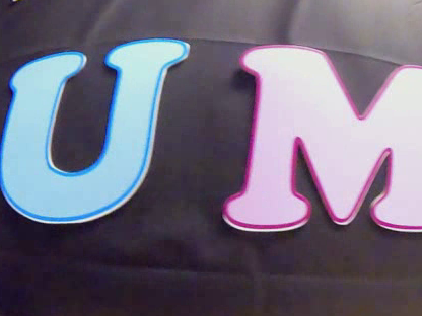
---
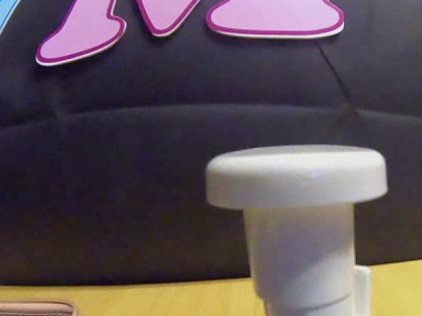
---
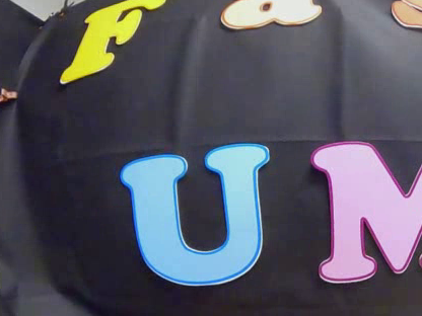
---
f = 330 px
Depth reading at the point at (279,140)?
Around 58.5 cm.
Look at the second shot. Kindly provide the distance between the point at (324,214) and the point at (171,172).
~30.0 cm
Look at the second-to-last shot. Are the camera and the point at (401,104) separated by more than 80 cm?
no
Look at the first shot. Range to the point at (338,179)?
Roughly 41.4 cm from the viewpoint.
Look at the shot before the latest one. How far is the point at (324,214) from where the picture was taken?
Around 6.0 cm.
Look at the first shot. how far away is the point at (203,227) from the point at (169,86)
I'd say 23.1 cm.
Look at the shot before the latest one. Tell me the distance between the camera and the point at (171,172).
The camera is 35.2 cm from the point at (171,172).
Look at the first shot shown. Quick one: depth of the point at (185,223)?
Estimated at 43.6 cm.
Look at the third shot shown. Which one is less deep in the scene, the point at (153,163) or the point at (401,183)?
Should be the point at (401,183).
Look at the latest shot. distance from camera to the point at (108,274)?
Maybe 68.2 cm.
